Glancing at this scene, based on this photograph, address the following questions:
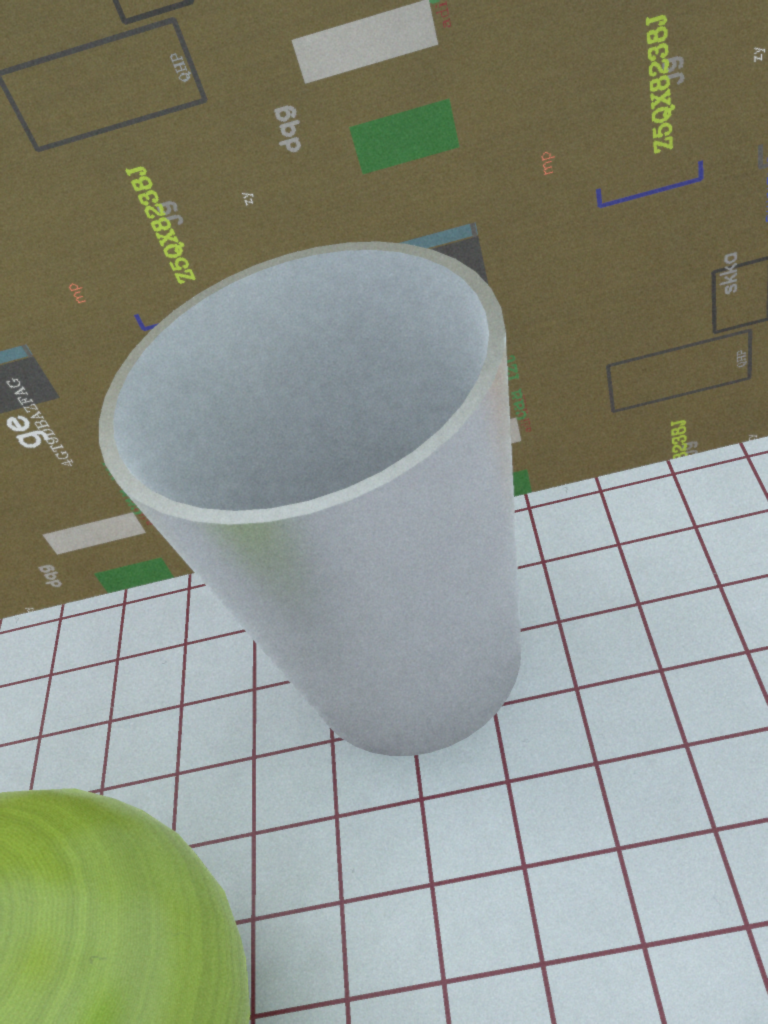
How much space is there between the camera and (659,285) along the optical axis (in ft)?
2.13

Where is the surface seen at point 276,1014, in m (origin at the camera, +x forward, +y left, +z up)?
(0.212, 0.023, -0.105)

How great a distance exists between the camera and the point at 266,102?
54.3 cm

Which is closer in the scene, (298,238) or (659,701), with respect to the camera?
(659,701)

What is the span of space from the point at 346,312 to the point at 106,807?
0.378ft

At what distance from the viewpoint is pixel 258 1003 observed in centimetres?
21.4

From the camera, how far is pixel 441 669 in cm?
21.6

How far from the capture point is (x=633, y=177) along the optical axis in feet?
1.95

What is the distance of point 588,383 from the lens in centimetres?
70.2

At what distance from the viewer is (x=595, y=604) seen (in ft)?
0.86

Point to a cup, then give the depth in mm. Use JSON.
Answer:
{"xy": [320, 418], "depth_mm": 244}

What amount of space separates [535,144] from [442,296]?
0.41 meters

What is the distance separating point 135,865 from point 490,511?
0.09 meters

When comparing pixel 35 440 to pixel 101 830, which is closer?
pixel 101 830

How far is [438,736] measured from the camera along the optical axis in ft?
0.78

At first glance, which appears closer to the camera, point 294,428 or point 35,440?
point 294,428

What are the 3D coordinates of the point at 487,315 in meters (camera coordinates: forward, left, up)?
(0.189, -0.019, 0.037)

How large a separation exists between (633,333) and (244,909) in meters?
0.53
